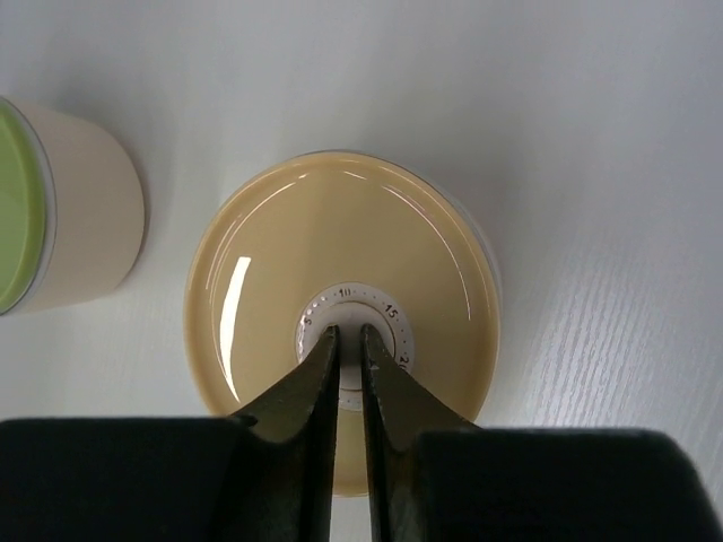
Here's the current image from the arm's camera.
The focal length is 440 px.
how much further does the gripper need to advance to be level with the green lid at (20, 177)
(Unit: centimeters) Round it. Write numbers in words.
eight centimetres
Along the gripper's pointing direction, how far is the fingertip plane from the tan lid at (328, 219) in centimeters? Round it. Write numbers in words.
three centimetres
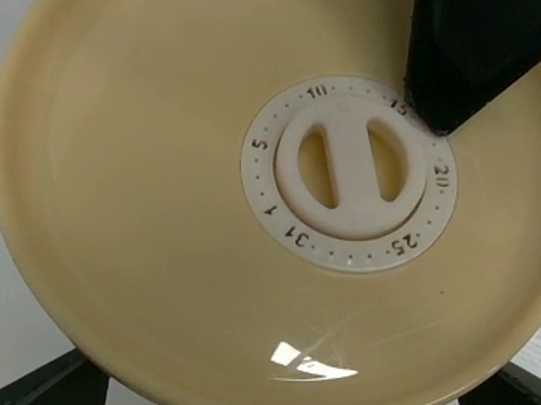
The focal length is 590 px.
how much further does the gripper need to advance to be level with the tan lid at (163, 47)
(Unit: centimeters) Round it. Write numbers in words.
three centimetres
